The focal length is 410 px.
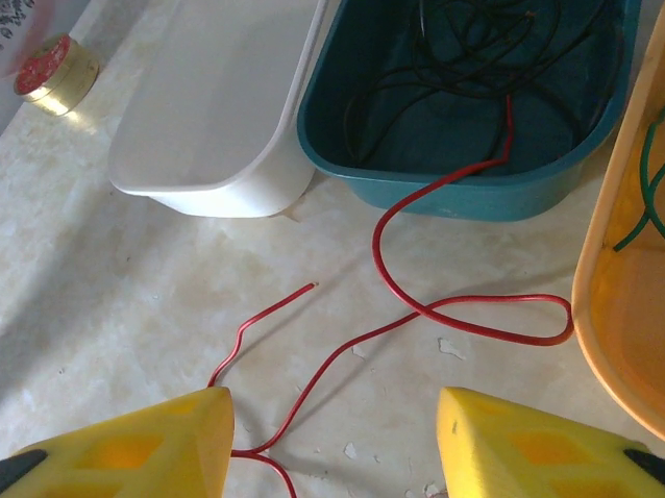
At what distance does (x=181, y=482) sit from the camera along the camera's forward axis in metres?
0.064

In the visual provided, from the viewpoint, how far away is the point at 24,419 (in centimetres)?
33.2

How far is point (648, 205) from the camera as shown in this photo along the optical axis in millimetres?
190

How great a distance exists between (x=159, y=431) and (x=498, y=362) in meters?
0.184

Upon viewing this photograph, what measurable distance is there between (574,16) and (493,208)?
162mm

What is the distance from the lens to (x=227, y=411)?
8.9 centimetres

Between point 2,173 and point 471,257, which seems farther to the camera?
point 2,173

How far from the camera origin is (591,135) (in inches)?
6.67

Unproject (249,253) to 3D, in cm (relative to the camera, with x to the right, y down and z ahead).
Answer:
(-6.1, 0.3, 30.5)

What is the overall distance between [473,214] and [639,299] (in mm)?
87

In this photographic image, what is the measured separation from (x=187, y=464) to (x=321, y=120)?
220mm

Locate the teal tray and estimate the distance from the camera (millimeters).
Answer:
(458,192), 195 millimeters

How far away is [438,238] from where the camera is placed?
25.0cm

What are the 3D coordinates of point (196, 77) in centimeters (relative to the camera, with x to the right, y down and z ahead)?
(-12.8, -16.1, 38.4)

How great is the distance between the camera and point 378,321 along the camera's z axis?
0.245m

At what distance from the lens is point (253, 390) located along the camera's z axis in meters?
0.260

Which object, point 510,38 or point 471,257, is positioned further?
point 510,38

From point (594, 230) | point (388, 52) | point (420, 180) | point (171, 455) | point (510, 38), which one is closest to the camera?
point (171, 455)
